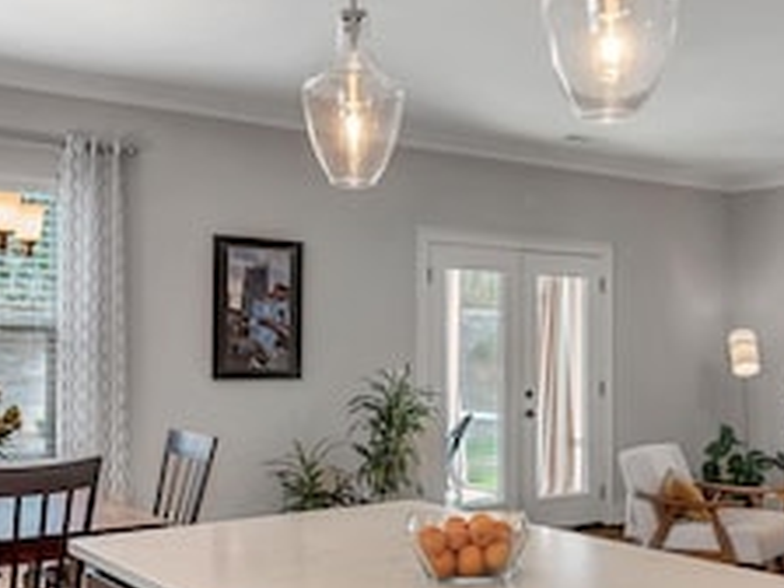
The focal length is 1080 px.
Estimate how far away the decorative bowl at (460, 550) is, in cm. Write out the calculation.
Opposite edges: (412, 541), (524, 539)
Actual size ≈ 20.9 cm
Size in the image = √((524 - 412)² + (541 - 539)²) = 112 px
Distance from the camera = focal length · actual size / size in the image = 1080 · 20.9 / 112 = 201.5 cm
